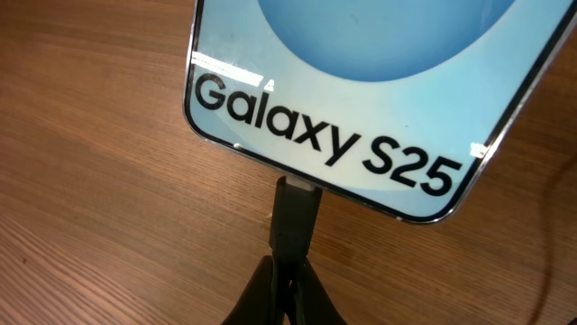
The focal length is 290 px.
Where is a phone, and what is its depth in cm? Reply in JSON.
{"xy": [365, 93], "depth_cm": 6.1}
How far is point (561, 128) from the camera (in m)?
0.248
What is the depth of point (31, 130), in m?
0.382
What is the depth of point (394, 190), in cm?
6.5
